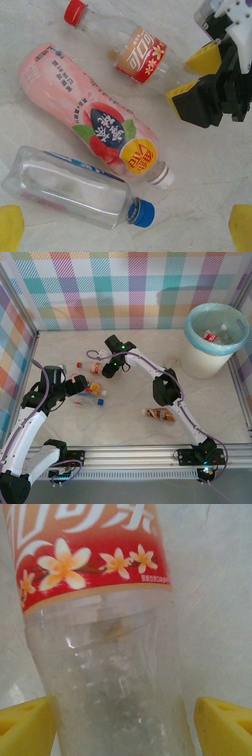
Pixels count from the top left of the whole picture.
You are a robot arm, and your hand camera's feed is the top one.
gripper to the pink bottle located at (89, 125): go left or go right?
left
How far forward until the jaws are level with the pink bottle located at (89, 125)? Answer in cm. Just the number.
13.4
